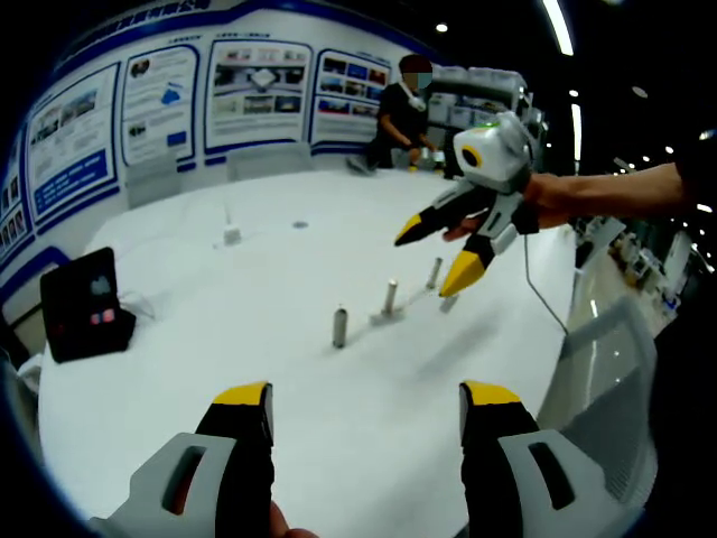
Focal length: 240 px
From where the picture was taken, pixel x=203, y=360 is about 9 inches away.
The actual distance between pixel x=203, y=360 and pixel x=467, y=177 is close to 15 inches.
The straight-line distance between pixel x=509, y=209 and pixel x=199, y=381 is 15 inches.
